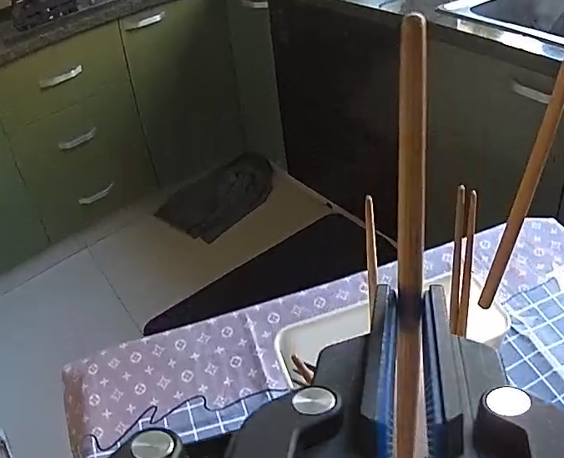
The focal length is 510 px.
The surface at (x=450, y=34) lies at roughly 96.5 centimetres from the camera.
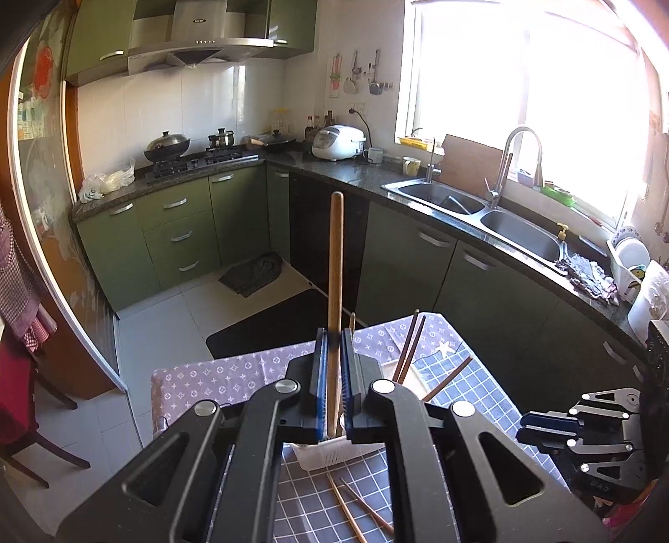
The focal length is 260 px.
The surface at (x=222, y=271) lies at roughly 177.5 centimetres from the camera.
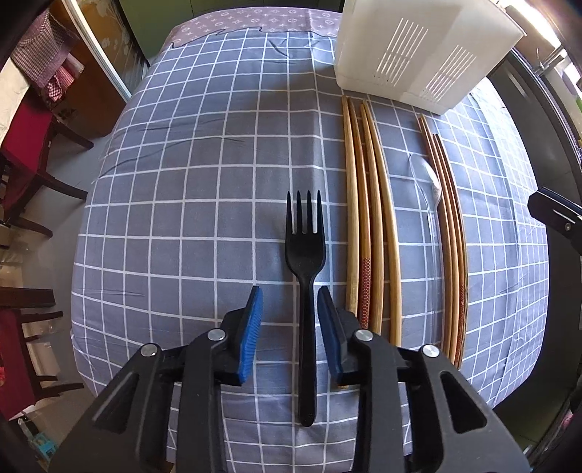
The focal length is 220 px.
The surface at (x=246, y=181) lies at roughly 15.3 centimetres from the camera.
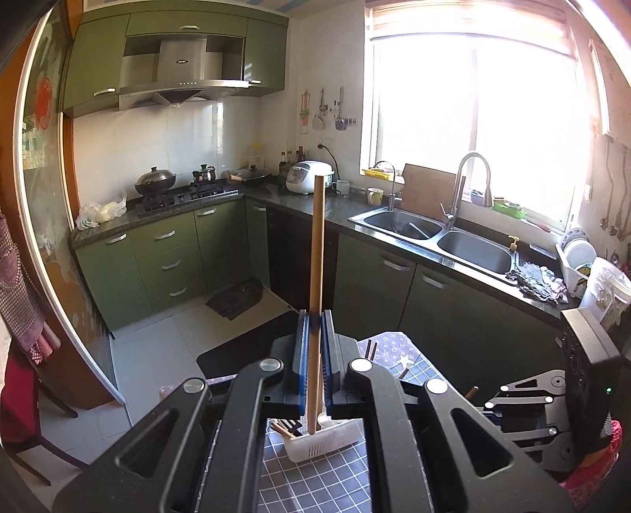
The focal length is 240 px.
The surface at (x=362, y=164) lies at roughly 154.5 centimetres from the camera.
